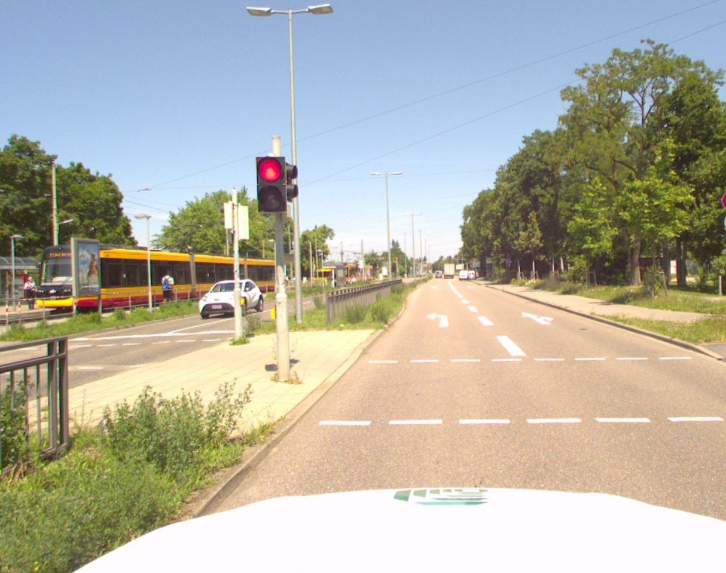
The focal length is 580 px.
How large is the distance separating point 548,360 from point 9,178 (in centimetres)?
6511

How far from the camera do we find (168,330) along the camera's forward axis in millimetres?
19625

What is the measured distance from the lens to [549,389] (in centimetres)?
713

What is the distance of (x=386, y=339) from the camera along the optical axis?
13.2 metres

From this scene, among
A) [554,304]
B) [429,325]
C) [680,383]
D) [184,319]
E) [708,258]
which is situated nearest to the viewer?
[680,383]

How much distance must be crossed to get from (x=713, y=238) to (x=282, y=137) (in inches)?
1102

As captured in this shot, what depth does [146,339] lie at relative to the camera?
17.0 meters

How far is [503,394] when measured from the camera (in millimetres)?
6918

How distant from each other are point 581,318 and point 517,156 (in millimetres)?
46427

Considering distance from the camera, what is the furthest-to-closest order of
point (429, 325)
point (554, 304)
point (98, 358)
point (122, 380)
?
point (554, 304), point (429, 325), point (98, 358), point (122, 380)

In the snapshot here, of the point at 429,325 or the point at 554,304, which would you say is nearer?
the point at 429,325

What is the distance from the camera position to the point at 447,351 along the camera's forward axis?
35.9 ft

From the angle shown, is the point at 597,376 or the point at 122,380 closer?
the point at 597,376

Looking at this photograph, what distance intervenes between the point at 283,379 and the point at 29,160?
59877 millimetres

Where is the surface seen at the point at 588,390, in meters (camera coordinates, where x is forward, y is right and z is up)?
(6.97, 2.84, -1.29)

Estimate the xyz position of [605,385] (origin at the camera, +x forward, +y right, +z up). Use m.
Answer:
(7.14, 3.14, -1.25)

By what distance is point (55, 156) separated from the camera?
6011 centimetres

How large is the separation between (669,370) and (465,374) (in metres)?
3.04

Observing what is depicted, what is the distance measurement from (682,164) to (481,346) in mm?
33104

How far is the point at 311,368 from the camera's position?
359 inches

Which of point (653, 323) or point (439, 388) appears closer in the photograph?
point (439, 388)

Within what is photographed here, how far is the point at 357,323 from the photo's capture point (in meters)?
15.5

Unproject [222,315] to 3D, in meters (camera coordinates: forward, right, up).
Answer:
(26.27, -5.88, -1.24)
